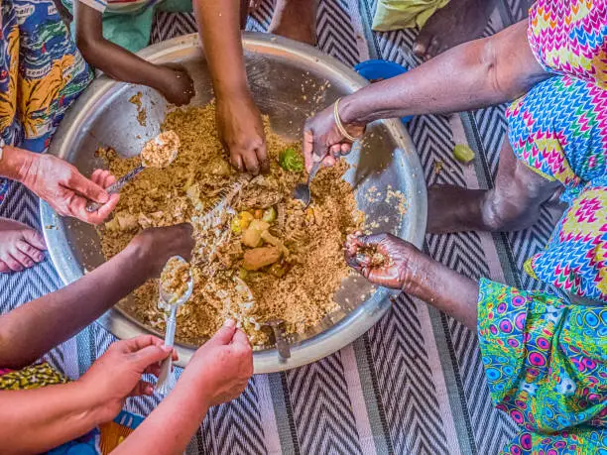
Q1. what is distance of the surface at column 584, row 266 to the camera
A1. I'd say 107.1 cm.

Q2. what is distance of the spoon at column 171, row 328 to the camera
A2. I'd say 121.1 cm.

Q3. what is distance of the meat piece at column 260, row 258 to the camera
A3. I'd say 129.4 cm.

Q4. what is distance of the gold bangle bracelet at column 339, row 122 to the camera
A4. I'd say 125.6 cm.

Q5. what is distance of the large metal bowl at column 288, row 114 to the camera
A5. I'd say 139.8 cm.

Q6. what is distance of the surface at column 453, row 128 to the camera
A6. I'd say 156.7 cm.

